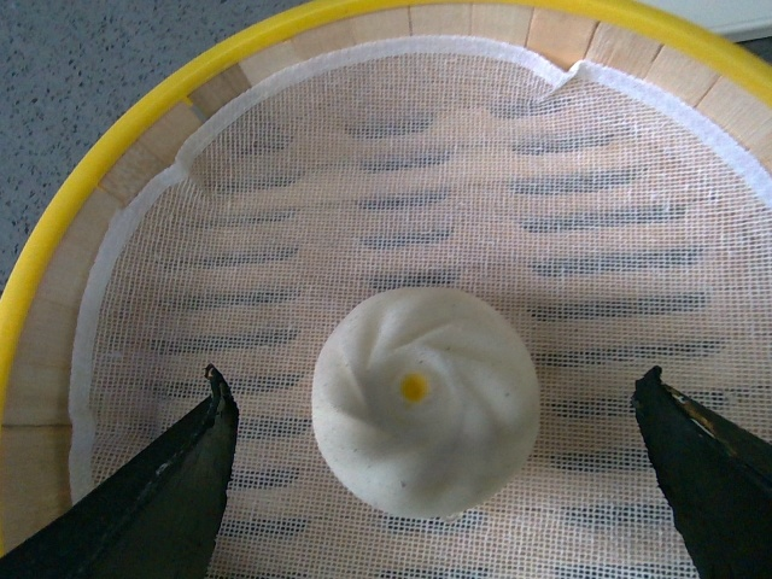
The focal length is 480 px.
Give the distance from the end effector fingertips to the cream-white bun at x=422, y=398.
0.1 centimeters
